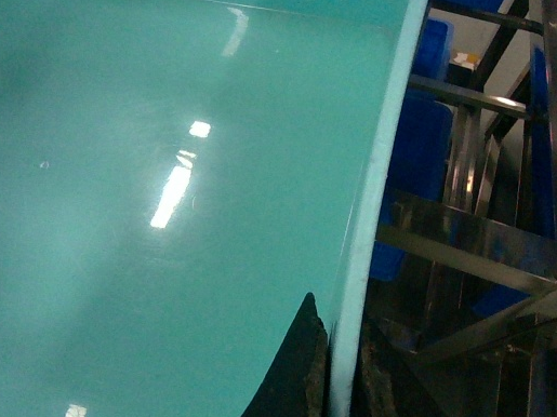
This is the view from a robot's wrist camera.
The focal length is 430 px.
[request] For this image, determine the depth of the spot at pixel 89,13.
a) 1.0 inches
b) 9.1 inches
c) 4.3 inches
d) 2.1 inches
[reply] b) 9.1 inches
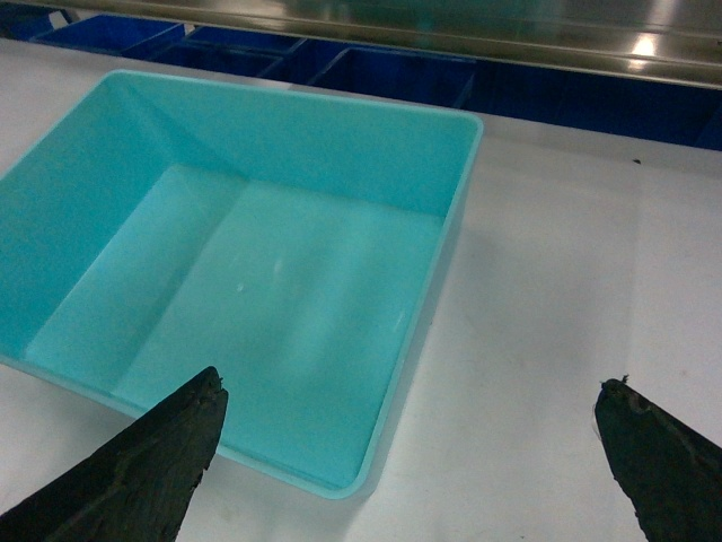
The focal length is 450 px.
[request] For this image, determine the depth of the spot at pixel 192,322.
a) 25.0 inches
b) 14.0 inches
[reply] b) 14.0 inches
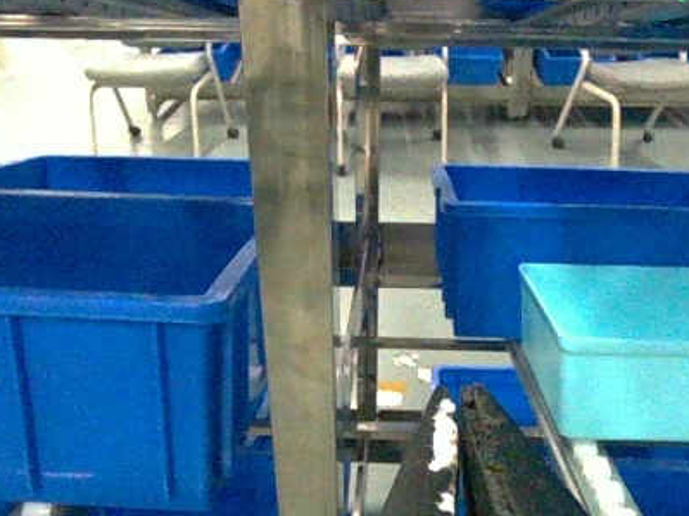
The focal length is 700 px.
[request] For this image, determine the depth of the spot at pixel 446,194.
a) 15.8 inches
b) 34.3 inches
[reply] b) 34.3 inches
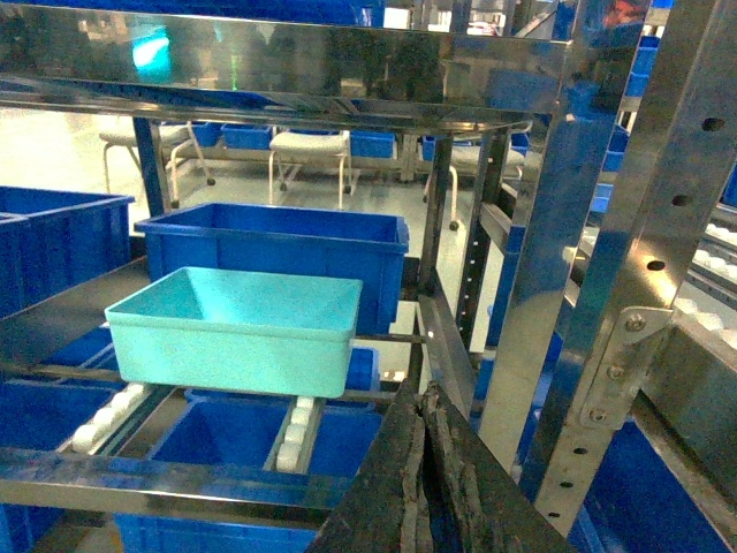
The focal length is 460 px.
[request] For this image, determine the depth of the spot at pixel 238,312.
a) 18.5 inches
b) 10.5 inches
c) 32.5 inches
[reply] c) 32.5 inches
